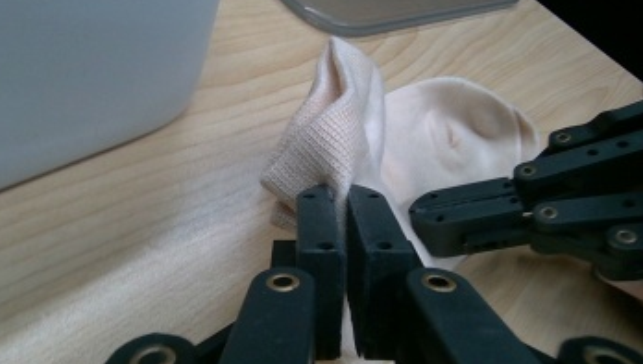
Q: Depth ordering question: the spot at (351, 0) in front of the soft ribbed cream sock at (422, 132) relative to the camera?
A: no
Q: Estimate the distance from the camera to the spot at (272, 209). Answer in inches. A rough figure will do.
A: 6in
Q: For this image, determine the depth of the spot at (58, 178). Answer in inches. A rough figure will do.
A: 5in
